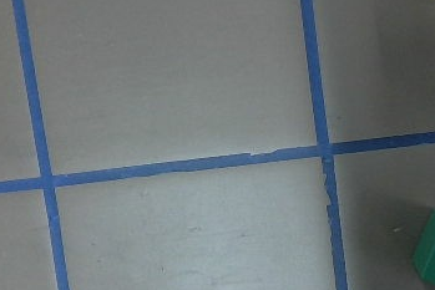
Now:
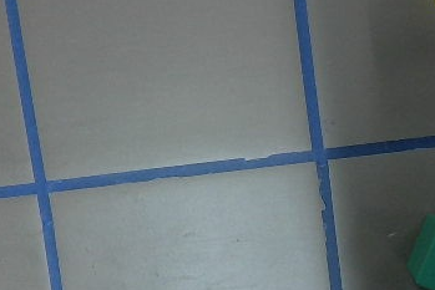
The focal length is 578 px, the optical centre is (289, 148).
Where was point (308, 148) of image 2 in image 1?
[313, 143]
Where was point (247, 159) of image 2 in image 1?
[252, 154]
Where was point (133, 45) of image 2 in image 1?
[139, 40]
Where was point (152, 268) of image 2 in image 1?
[158, 262]
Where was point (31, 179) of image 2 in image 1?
[37, 174]
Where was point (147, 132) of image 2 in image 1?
[153, 127]
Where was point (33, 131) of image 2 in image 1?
[39, 125]
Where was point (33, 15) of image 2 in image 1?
[39, 10]
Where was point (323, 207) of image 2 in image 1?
[328, 201]
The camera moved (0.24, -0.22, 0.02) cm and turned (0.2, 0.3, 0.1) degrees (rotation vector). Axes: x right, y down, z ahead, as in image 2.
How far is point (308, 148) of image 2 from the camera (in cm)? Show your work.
Same point in image 1: (313, 143)
Lens distortion: small
Corrected for the turn = (313, 143) rotated by (-0.2, -0.3, -0.1) degrees = (310, 145)
Disparity in y = 145 - 148 = -3 px, too small to triangulate
Depth by eye ≈ 48.1 cm
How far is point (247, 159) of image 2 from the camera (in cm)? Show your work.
Same point in image 1: (252, 154)
Lens distortion: small
Corrected for the turn = (252, 154) rotated by (-0.2, -0.3, -0.1) degrees = (249, 156)
Disparity in y = 156 - 159 = -3 px, too small to triangulate
Depth by eye ≈ 48.4 cm
